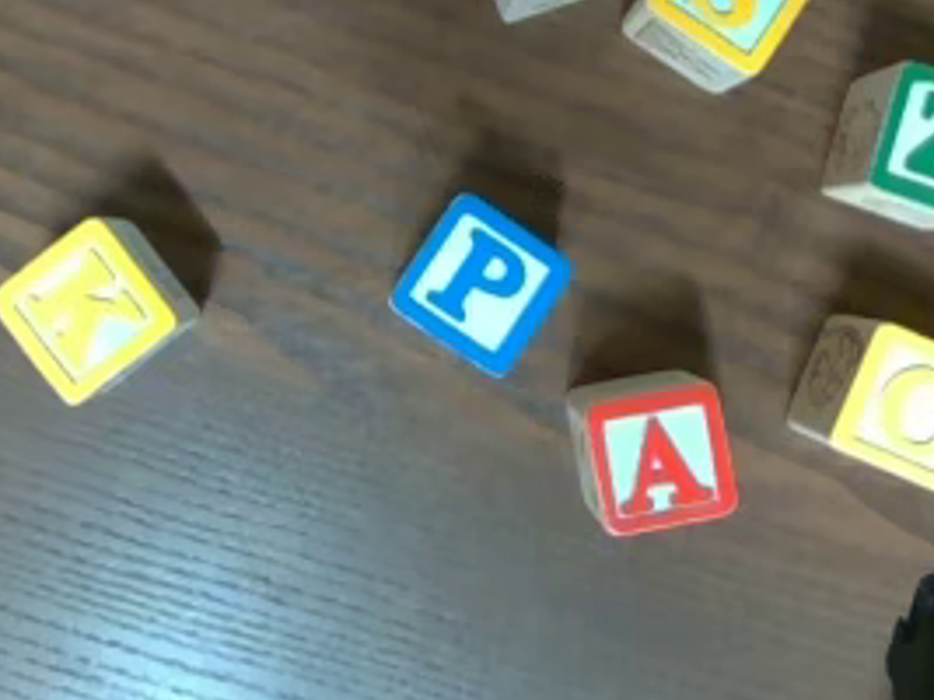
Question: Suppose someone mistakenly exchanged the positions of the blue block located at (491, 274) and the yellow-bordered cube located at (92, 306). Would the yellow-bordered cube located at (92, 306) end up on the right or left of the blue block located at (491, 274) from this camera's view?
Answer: Right

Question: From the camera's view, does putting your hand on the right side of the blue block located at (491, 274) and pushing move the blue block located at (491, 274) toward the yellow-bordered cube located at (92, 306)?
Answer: Yes

